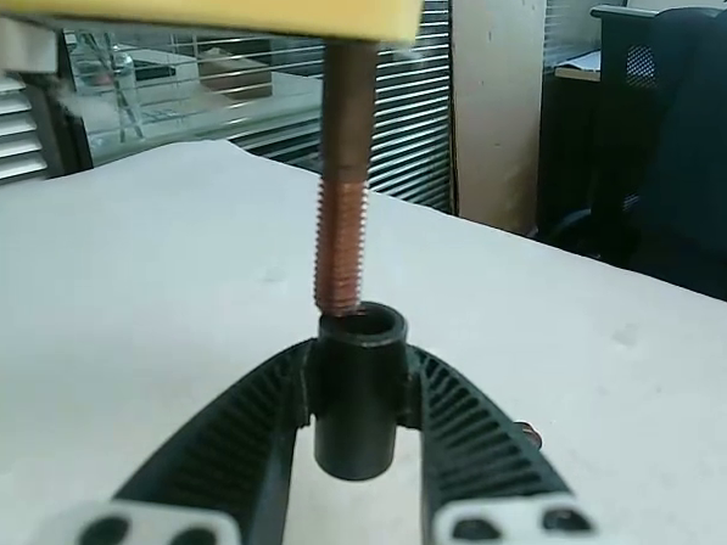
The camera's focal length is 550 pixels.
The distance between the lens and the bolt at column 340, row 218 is 12.4 cm.
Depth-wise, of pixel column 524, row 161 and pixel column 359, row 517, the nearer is pixel column 359, row 517.
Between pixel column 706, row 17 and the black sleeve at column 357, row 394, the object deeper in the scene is pixel column 706, row 17.
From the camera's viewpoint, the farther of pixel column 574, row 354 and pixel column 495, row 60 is pixel column 495, row 60.
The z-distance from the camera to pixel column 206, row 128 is 95.0 cm.
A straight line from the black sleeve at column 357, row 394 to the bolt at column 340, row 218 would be 4.0 cm long.
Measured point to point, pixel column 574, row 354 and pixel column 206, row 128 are 77.8 cm apart.
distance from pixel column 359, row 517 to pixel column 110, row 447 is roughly 13.1 cm
